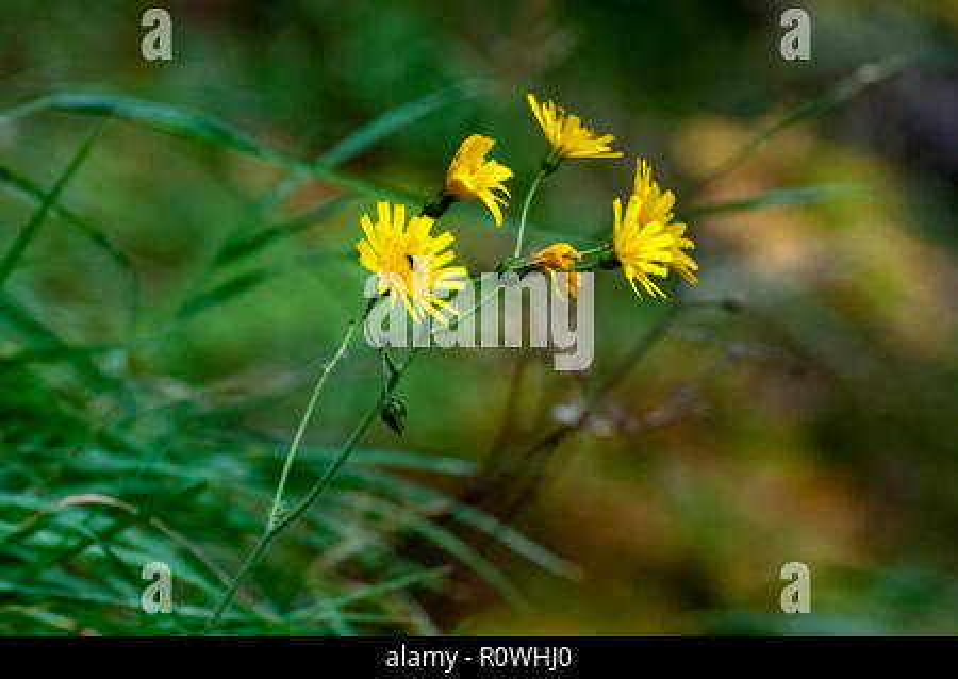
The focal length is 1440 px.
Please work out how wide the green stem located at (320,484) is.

Width-wise, the green stem located at (320,484) comes in at 0.002 m.

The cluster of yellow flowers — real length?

The actual length of the cluster of yellow flowers is close to 0.068 m.

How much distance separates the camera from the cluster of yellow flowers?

From where the picture was taken, the cluster of yellow flowers is about 0.313 m away.

